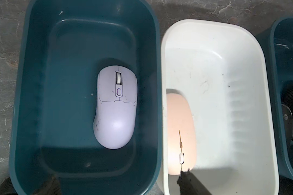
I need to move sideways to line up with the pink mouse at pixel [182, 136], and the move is 8.8 centimetres right.
